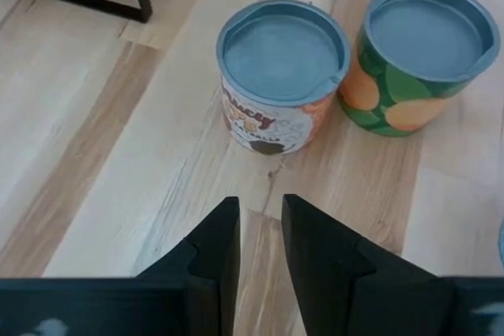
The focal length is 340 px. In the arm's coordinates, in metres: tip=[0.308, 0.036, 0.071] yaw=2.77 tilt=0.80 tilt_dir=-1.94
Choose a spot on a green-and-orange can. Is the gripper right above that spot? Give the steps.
Green-and-orange can: at (429, 40)
Spot straight below the gripper: (249, 253)
Error right in the picture ~ 0.093 m
Error up in the picture ~ 0.096 m
Picture right, in the arm's axes = (cos(yaw), sin(yaw)) = (cos(2.77), sin(2.77)) = (-0.932, 0.363)
Picture up, in the arm's axes = (-sin(yaw), cos(yaw)) = (-0.363, -0.932)
Move = error right * picture right + error up * picture up = 0.093 * (-0.932, 0.363) + 0.096 * (-0.363, -0.932) = (-0.122, -0.056) m
New position = tip + move = (0.308, 0.036) + (-0.122, -0.056) = (0.186, -0.020) m
Distance to move = sqrt((-0.122)**2 + (-0.056)**2) = 0.134 m
Lined up (within 0.02 m)? 0.134 >= 0.02, so no
